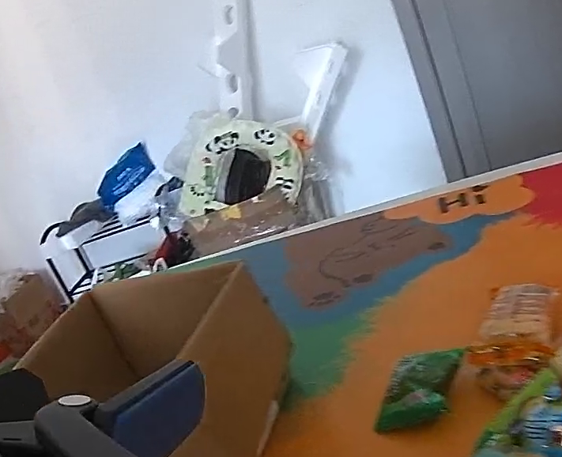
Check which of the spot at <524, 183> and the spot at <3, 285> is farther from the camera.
the spot at <3, 285>
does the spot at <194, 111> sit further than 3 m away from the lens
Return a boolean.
false
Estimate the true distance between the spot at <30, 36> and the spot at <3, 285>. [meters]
around 1.12 m
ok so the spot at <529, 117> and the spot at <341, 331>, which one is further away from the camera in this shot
the spot at <529, 117>
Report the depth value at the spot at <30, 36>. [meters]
around 2.13 m
